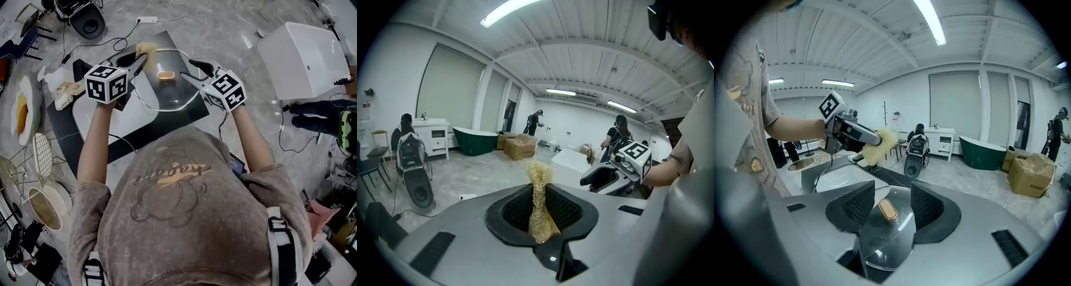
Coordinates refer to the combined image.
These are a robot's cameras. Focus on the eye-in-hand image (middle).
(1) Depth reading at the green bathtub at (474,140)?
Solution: Estimated at 5.5 feet.
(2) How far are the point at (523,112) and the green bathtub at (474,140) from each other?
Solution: roughly 9.0 feet
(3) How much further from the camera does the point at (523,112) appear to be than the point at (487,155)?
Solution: Around 6.1 feet deeper.
